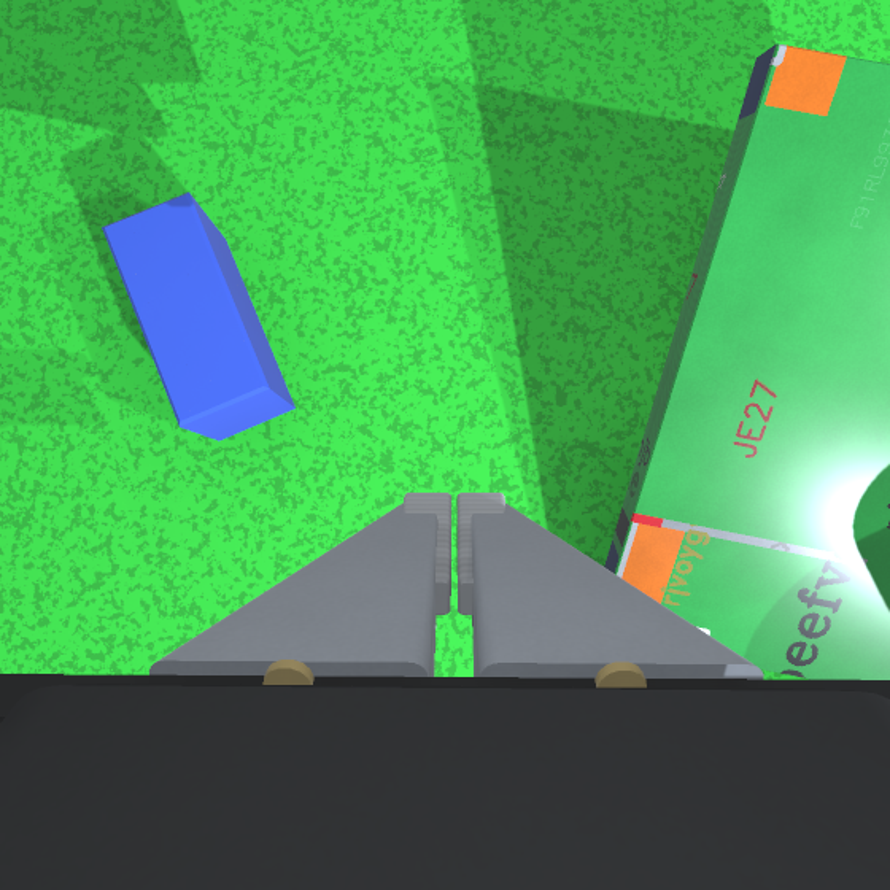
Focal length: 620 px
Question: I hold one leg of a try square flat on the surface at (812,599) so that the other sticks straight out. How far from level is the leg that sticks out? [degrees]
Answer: 64°

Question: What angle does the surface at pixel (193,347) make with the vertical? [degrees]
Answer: 90°

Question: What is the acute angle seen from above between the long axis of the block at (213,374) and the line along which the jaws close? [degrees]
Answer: 66°

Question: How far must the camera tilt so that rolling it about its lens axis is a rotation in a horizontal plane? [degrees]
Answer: 7°

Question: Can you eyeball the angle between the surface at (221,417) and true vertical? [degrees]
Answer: 1°

